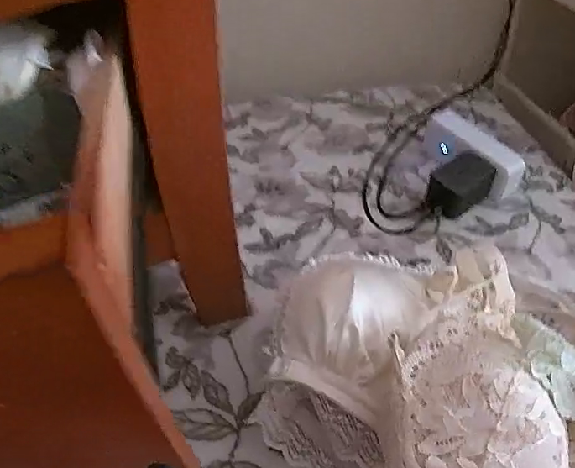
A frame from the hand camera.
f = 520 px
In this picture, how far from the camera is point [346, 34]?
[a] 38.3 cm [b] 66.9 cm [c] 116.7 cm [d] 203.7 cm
[b]
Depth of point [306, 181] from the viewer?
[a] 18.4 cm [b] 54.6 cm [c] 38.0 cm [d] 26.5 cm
[b]
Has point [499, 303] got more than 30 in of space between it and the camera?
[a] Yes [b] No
[b]
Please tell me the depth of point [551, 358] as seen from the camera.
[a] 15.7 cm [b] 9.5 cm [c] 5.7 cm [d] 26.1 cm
[d]
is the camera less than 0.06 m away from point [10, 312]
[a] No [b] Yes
[a]
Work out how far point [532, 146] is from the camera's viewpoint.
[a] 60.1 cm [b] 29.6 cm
[a]
